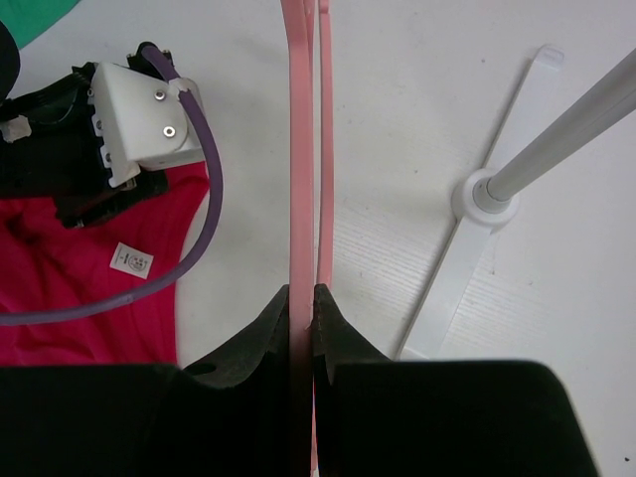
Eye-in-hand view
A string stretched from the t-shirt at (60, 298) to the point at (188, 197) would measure 142 millimeters.
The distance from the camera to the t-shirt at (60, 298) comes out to 341 millimeters.
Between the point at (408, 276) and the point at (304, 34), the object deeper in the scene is the point at (408, 276).
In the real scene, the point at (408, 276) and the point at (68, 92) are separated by 301 millimeters, point to point.
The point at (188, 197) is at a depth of 380 millimeters.
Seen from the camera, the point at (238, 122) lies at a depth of 405 millimeters.
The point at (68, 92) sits 231 millimeters from the camera.
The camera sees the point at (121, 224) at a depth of 369 millimeters.
